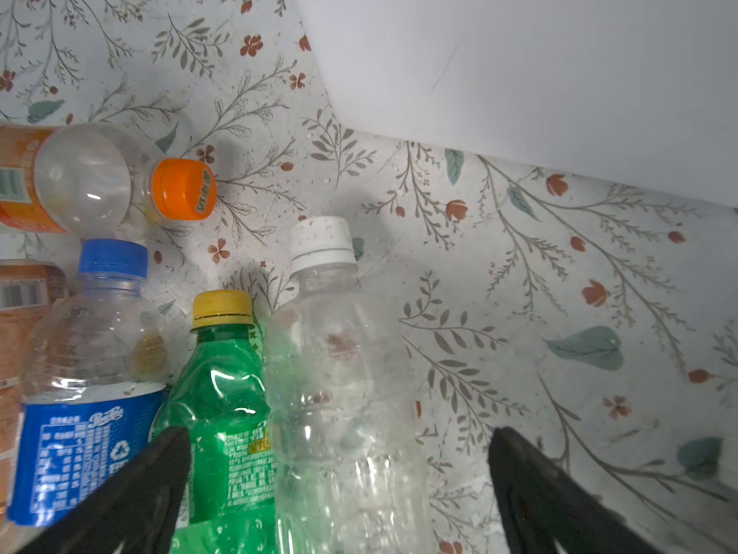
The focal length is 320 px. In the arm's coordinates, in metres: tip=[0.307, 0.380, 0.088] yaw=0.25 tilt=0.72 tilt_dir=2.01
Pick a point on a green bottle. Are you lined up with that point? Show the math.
Green bottle: at (216, 399)
Where the gripper would land if lowered straight down: (346, 427)
Gap right in the picture ≈ -0.066 m
Gap up in the picture ≈ 0.003 m
Picture right, in the arm's axes = (cos(yaw), sin(yaw)) = (cos(0.25), sin(0.25)) = (0.969, 0.247)
Picture up, in the arm's axes = (-sin(yaw), cos(yaw)) = (-0.247, 0.969)
Move = gap right × picture right + gap up × picture up = -0.066 × (0.969, 0.247) + 0.003 × (-0.247, 0.969) = (-0.065, -0.013) m
Goal = tip + move = (0.307, 0.380) + (-0.065, -0.013) = (0.242, 0.367) m
Length of the move = √((-0.065)² + (-0.013)²) = 0.066 m
Lined up (within 0.02 m)? 0.066 ≥ 0.02, so no
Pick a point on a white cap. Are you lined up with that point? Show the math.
White cap: at (320, 235)
Where the gripper would land if lowered straight down: (346, 427)
Gap right in the picture ≈ -0.012 m
Gap up in the picture ≈ 0.071 m
Picture right, in the arm's axes = (cos(yaw), sin(yaw)) = (cos(0.25), sin(0.25)) = (0.969, 0.247)
Picture up, in the arm's axes = (-sin(yaw), cos(yaw)) = (-0.247, 0.969)
Move = gap right × picture right + gap up × picture up = -0.012 × (0.969, 0.247) + 0.071 × (-0.247, 0.969) = (-0.029, 0.066) m
Goal = tip + move = (0.307, 0.380) + (-0.029, 0.066) = (0.278, 0.446) m
Length of the move = √((-0.029)² + 0.066²) = 0.072 m
Lined up (within 0.02 m)? 0.072 ≥ 0.02, so no
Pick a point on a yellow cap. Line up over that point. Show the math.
Yellow cap: at (219, 306)
Where the gripper would land if lowered straight down: (346, 427)
Gap right in the picture ≈ -0.067 m
Gap up in the picture ≈ 0.045 m
Picture right, in the arm's axes = (cos(yaw), sin(yaw)) = (cos(0.25), sin(0.25)) = (0.969, 0.247)
Picture up, in the arm's axes = (-sin(yaw), cos(yaw)) = (-0.247, 0.969)
Move = gap right × picture right + gap up × picture up = -0.067 × (0.969, 0.247) + 0.045 × (-0.247, 0.969) = (-0.076, 0.027) m
Goal = tip + move = (0.307, 0.380) + (-0.076, 0.027) = (0.231, 0.407) m
Length of the move = √((-0.076)² + 0.027²) = 0.081 m
Lined up already (within 0.02 m)? 0.081 ≥ 0.02, so no
